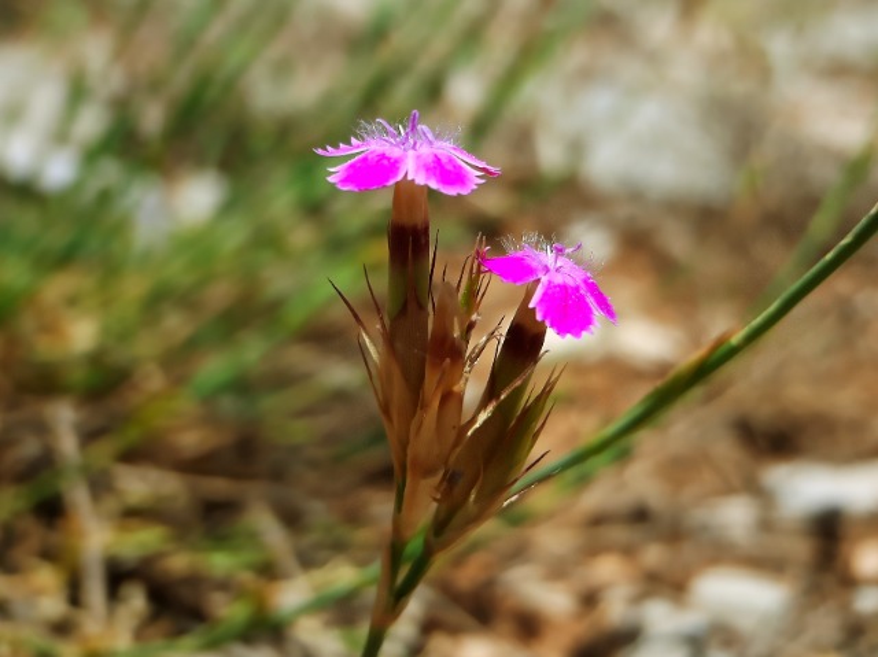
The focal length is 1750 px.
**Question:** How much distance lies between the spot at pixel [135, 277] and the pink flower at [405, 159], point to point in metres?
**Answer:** about 0.166 metres

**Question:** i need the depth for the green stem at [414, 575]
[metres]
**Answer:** about 0.168 metres

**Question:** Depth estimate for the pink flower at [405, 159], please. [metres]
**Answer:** about 0.159 metres

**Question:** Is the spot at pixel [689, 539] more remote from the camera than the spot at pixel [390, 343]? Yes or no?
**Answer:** yes

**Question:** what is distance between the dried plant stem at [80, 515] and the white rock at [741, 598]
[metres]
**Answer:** about 0.103 metres

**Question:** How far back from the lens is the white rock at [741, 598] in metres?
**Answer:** about 0.264 metres

